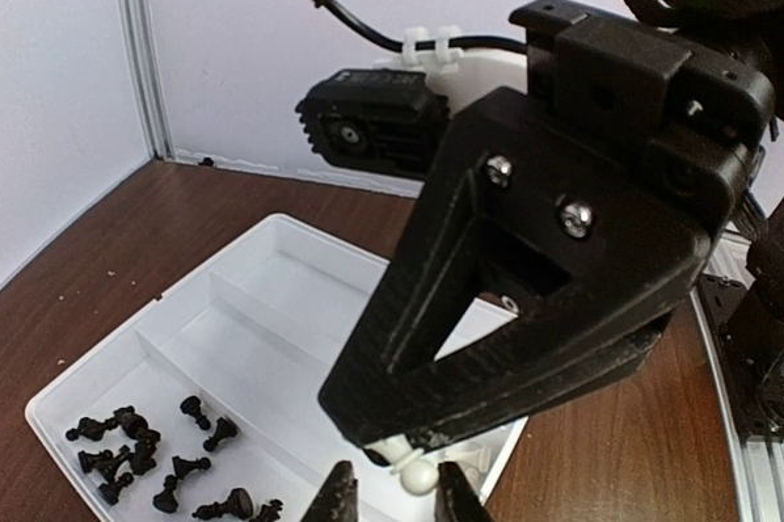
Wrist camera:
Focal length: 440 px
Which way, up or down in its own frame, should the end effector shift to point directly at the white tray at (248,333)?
Down.
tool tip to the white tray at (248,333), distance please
26.5 cm.
